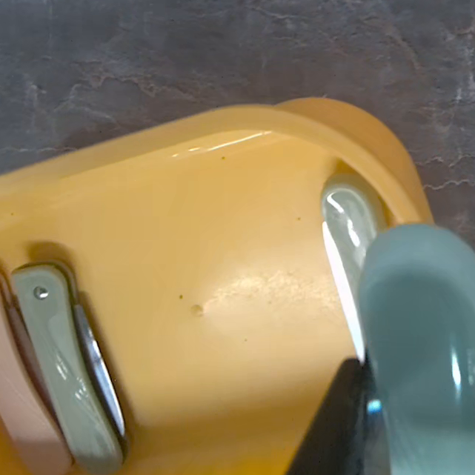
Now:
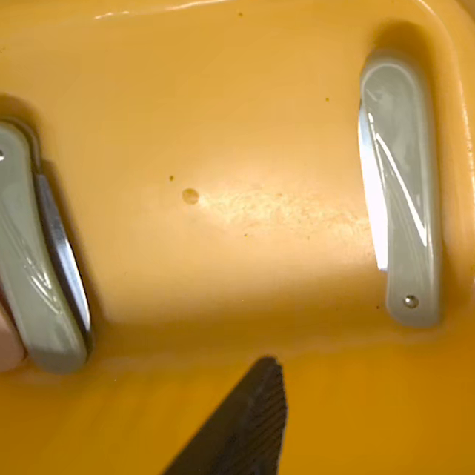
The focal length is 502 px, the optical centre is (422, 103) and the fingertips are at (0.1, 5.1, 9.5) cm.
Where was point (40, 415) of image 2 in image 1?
out of view
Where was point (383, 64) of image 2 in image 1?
[338, 188]
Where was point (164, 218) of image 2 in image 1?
[177, 331]
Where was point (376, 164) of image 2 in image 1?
[344, 272]
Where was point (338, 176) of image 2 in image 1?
[316, 282]
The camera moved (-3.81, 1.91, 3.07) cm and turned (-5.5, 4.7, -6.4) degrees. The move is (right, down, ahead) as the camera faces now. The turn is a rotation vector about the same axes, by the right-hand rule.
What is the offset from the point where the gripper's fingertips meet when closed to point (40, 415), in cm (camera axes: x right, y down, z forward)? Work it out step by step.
Match in image 1: out of view, so can't triangulate
Depth by eye ≈ 20.5 cm
Right of the camera ≈ -15.7 cm
Down from the camera ≈ 11.9 cm
From the fingertips = (right, down, depth) - fingertips = (-15.7, 11.9, 20.5) - (0.1, 5.1, 9.5) = (-15.8, 6.8, 11.0) cm
Would the fingertips close on that exact spot? no
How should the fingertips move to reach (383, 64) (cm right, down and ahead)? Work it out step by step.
Match in image 1: (338, 188)
Lens distortion: small
Corrected for the turn = (338, 188) rotated by (5.5, -4.7, 6.4) degrees = (290, 128)
Shift in x = 290 - 383 = -93 px
Pixels from centre = 290 - 422 = -132 px
Depth = (focal length × move right - pixels from centre × move ahead) / shift = (502 × (-3.81) - (-132) × 3.07) / (-93) = (-1912.62 - (-405.24)) / (-93) = -1507.38 / (-93) = 16.2 cm
Right of the camera = (x - centre x) × depth / focal length = (383 - 422) × 16.2 / 502 = -1.3 cm
Down from the camera = (y - centre y) × depth / focal length = (64 - 103) × 16.2 / 502 = -1.3 cm
From the fingertips = (right, down, depth) - fingertips = (-1.3, -1.3, 16.2) - (0.1, 5.1, 9.5) = (-1.4, -6.4, 6.7) cm
Would the fingertips close on that exact spot? no
